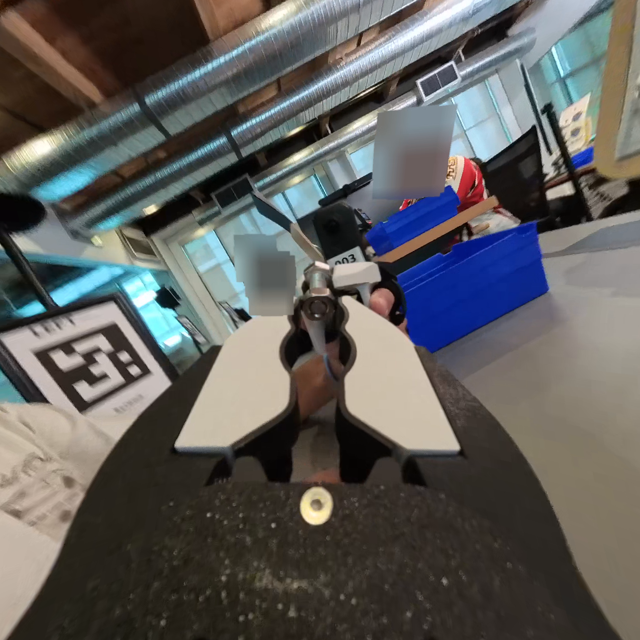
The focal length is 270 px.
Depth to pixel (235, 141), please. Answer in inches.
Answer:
119.0 in
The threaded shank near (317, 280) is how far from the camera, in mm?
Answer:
152 mm
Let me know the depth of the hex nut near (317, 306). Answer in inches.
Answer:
5.5 in
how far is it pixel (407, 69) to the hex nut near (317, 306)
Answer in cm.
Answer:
541.3 cm
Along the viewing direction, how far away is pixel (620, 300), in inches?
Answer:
11.4 in
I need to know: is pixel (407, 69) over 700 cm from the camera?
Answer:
no
